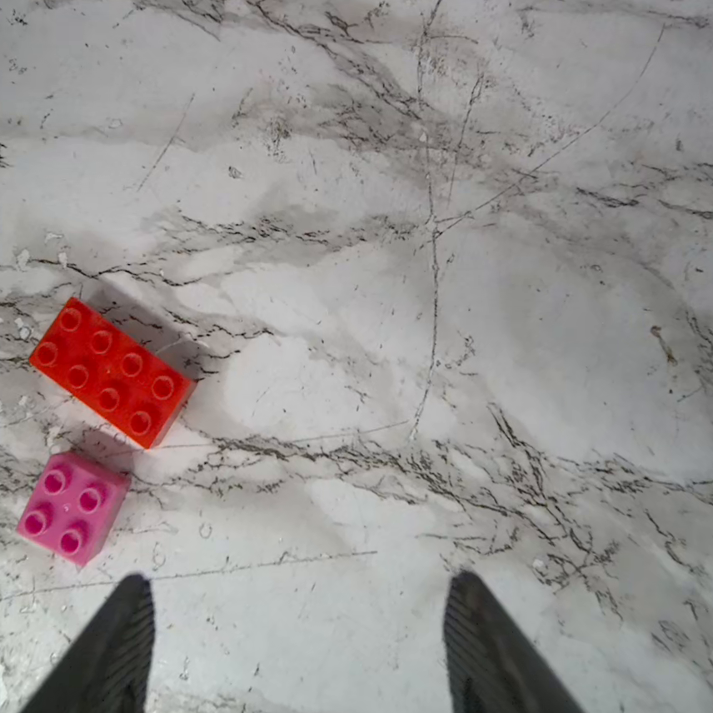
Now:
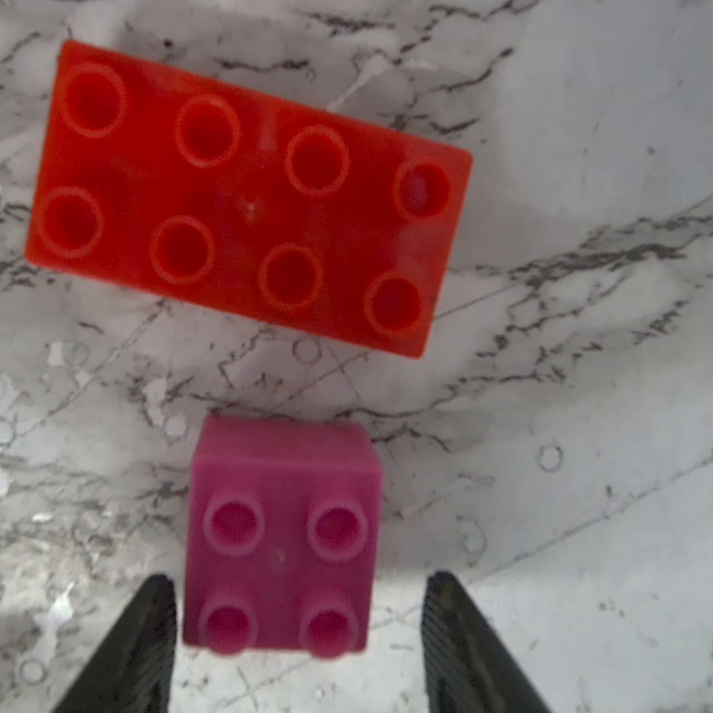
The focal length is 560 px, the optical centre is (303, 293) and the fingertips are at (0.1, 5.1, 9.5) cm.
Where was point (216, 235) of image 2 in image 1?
[89, 376]
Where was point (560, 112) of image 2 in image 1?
[251, 381]
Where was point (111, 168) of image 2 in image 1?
[66, 342]
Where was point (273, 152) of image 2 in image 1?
[118, 356]
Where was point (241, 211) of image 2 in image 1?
[101, 371]
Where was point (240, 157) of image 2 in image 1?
[107, 354]
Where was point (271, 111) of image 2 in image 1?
[124, 342]
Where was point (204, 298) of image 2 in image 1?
[79, 398]
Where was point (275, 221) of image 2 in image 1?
[111, 379]
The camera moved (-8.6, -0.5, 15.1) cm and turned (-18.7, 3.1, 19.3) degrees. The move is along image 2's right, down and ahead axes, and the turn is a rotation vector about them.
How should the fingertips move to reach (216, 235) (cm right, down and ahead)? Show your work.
Same point in image 1: (89, 376)
Lens distortion: small
Corrected for the turn = (89, 376) rotated by (18.7, -3.1, -19.3) degrees = (67, 267)
Parallax in x = 67 - 216 = -149 px
Pixels from centre = 67 - 303 = -236 px
Depth = (focal length * move right - pixels from centre * move ahead) / parallax = (560 * (-8.6) - (-236) * 15.1) / (-149) = (-4816 - (-3563.6)) / (-149) = -1252.4 / (-149) = 8.4 cm
Right of the camera = (x - centre x) * depth / focal length = (216 - 303) * 8.4 / 560 = -1.3 cm
Down from the camera = (y - centre y) * depth / focal length = (235 - 293) * 8.4 / 560 = -0.9 cm
Offset = (right, down, depth) - fingertips = (-1.3, -0.9, 8.4) - (0.1, 5.1, 9.5) = (-1.4, -6.0, -1.1) cm
If I closed now, would that point be between the fingertips? no
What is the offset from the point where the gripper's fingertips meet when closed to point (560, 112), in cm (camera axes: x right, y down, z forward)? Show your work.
Same point in image 1: (251, 381)
Lens distortion: small
Corrected for the turn = (251, 381) rotated by (18.7, -3.1, -19.3) degrees = (222, 218)
Parallax in x = 222 - 560 = -338 px
Pixels from centre = 222 - 303 = -81 px
Depth = (focal length * move right - pixels from centre * move ahead) / parallax = (560 * (-8.6) - (-81) * 15.1) / (-338) = (-4816 - (-1223.1)) / (-338) = -3592.9 / (-338) = 10.6 cm
Right of the camera: about 4.9 cm
Down from the camera: about -3.2 cm
Offset = (right, down, depth) - fingertips = (4.9, -3.2, 10.6) - (0.1, 5.1, 9.5) = (4.8, -8.3, 1.1) cm
If I closed now, would that point be between the fingertips? no
